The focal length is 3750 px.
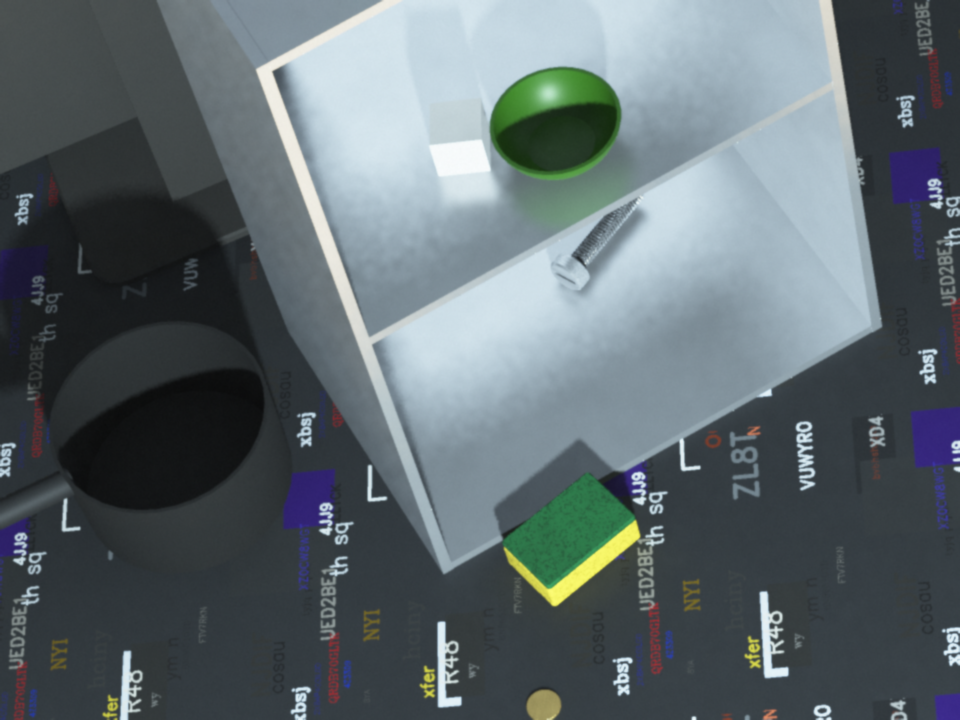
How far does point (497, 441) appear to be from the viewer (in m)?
2.857

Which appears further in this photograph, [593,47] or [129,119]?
[129,119]

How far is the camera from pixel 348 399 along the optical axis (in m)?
2.797

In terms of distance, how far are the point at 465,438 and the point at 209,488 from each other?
0.663 feet

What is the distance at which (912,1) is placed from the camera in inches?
119.09

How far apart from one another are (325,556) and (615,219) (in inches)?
13.85

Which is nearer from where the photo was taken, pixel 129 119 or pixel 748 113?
pixel 748 113

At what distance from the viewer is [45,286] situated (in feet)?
9.916

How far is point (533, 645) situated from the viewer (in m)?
2.765

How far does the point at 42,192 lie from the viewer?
3075 millimetres

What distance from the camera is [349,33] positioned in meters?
2.696

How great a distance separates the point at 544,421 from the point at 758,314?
0.606 feet

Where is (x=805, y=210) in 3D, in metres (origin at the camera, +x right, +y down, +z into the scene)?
(0.248, -0.114, 2.859)

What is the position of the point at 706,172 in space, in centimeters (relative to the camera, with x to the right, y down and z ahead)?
(17.9, -14.8, 295.9)

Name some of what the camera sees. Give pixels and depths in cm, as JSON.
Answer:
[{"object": "bowl", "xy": [555, 122], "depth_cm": 261.5}, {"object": "block", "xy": [459, 136], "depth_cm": 258.3}]

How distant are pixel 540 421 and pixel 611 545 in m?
0.133

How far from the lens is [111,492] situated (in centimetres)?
289.9

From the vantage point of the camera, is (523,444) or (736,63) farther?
(523,444)
